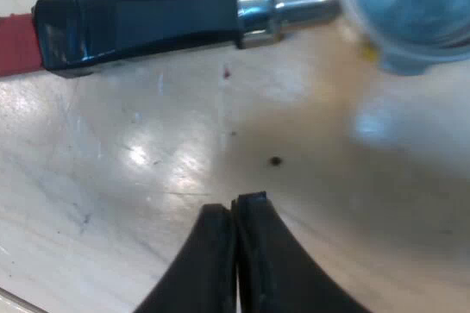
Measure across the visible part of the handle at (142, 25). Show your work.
Actual span ≈ 6.8 cm
Endpoints: (39, 40), (237, 12)
Span in pixels = √((237 - 39)² + (40 - 12)²) = 200 px
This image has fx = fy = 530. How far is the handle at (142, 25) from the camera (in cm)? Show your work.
Distance from the camera = focal length · actual span / span in pixels = 530 · 6.8 / 200 = 18.0 cm
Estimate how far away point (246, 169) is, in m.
0.203
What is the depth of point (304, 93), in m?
0.196
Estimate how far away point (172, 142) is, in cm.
20.7
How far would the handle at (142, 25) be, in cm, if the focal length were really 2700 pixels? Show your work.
Distance from the camera = focal length · actual span / span in pixels = 2700 · 6.8 / 200 = 91.8 cm
